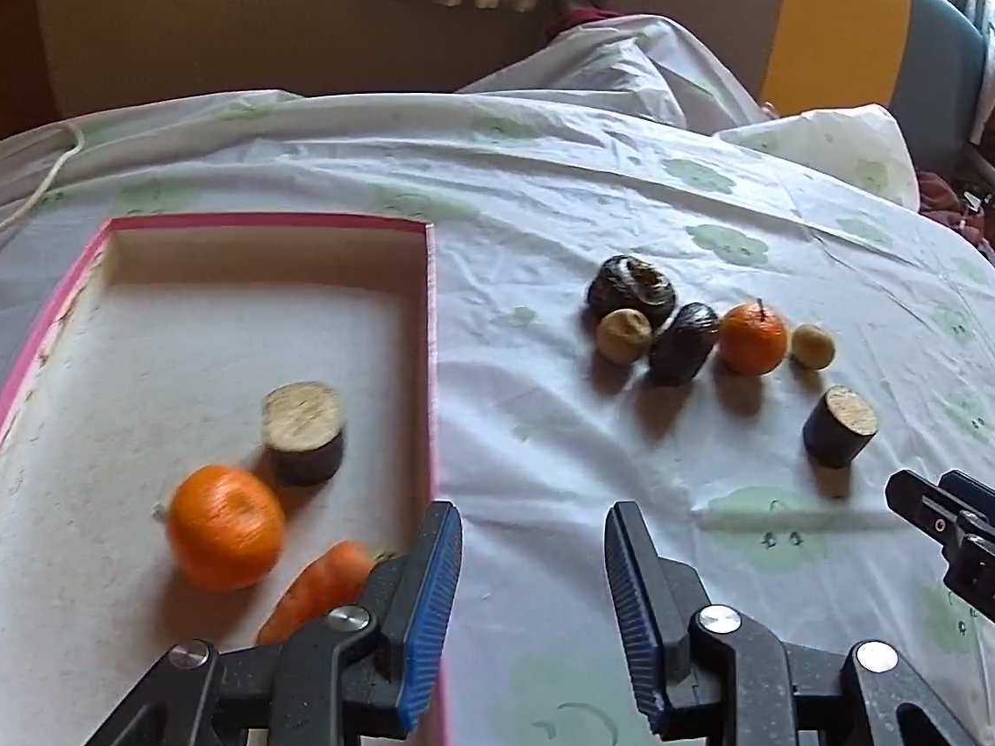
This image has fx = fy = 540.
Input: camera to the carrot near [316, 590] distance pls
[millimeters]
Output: 147 mm.
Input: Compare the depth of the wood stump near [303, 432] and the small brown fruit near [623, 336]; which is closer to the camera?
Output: The wood stump.
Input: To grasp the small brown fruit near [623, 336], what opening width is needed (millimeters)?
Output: 30 mm.
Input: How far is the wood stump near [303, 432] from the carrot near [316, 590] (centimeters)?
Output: 5.5 cm.
